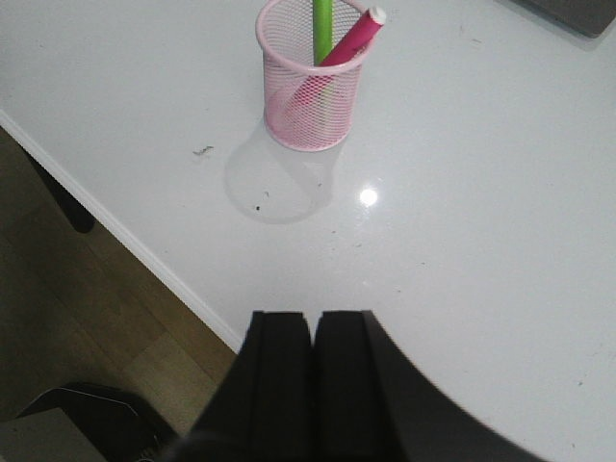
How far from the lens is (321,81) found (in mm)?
345

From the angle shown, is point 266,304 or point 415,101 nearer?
point 266,304

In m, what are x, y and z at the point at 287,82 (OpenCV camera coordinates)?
(-0.013, -0.102, 0.353)

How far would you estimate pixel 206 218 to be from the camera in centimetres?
38.5

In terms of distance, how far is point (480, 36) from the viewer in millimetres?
506

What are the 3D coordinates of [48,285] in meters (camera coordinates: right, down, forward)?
(-0.637, 0.163, 1.188)

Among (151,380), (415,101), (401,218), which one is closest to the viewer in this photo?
(401,218)

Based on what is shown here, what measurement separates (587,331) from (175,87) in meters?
0.404

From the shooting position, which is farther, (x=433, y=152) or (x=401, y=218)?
(x=433, y=152)

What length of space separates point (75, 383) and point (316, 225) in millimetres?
932

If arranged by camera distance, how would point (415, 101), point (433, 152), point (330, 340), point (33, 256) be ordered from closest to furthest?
point (330, 340)
point (433, 152)
point (415, 101)
point (33, 256)

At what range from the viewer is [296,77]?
0.344m

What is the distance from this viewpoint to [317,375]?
0.314 feet

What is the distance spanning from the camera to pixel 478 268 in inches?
14.85

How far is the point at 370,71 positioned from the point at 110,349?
3.108 ft

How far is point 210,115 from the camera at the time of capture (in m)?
0.436

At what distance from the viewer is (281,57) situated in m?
0.335

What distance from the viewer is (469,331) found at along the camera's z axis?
352mm

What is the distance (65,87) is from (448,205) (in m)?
0.362

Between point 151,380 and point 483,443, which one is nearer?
point 483,443

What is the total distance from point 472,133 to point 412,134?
5.6 cm

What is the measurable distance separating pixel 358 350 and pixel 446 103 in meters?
0.403

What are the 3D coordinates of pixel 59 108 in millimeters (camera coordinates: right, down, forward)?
(-221, -100, 430)
